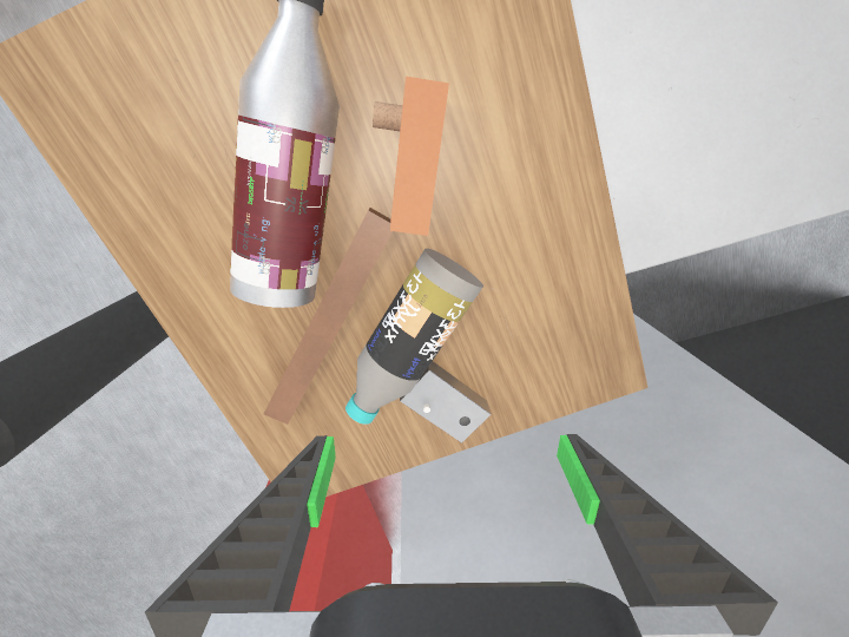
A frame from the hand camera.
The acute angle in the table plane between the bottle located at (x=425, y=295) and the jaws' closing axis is 59 deg.
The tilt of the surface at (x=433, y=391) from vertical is 90 deg.
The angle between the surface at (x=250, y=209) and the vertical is 67 deg.
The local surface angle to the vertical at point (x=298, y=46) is 58 deg.
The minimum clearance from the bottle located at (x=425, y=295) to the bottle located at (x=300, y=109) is 60 mm.
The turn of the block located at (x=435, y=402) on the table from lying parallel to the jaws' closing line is 40 deg.
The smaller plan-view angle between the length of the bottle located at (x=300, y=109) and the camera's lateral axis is 77 deg.
